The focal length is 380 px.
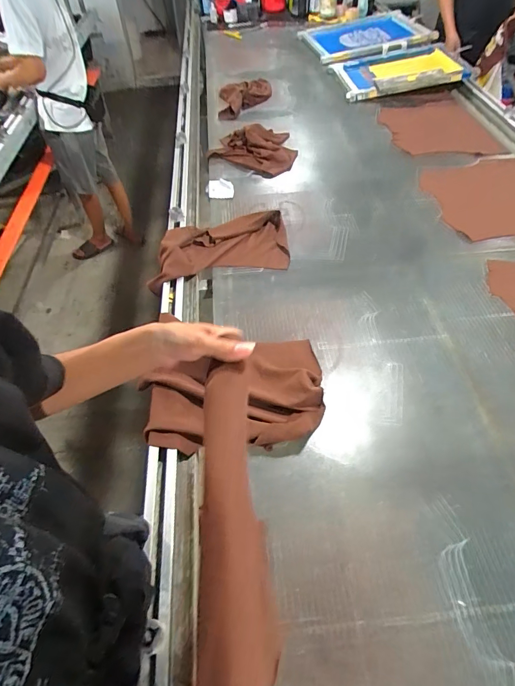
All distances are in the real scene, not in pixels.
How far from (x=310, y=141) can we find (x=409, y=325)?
93.9cm

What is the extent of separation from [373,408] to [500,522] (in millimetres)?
275

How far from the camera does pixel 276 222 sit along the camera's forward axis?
1.102m

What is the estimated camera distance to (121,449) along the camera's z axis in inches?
60.79

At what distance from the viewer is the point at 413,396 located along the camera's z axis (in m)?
0.782

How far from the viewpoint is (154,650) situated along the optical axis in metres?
0.514

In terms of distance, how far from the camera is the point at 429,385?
794 millimetres

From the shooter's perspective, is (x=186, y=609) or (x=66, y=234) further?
(x=66, y=234)

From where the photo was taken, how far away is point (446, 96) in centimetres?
160.6

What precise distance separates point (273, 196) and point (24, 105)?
53.36 inches

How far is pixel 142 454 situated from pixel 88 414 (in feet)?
1.082

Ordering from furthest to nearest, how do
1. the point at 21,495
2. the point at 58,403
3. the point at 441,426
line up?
the point at 441,426
the point at 58,403
the point at 21,495

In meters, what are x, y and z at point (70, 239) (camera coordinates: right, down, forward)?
(-1.204, -0.666, 2.429)

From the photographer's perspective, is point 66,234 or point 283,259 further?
point 66,234

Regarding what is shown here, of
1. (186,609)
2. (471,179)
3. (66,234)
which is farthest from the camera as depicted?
(66,234)

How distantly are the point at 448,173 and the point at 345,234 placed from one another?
625mm

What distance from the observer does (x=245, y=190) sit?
123.1cm

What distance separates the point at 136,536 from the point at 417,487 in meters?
0.478

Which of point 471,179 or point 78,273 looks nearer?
point 471,179

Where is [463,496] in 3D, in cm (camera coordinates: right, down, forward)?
(35.8, 26.8, 65.8)

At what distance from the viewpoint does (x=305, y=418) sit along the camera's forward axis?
724mm

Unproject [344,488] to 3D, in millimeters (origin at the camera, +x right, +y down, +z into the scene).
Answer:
(155, 262, 676)

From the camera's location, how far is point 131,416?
1.619 meters
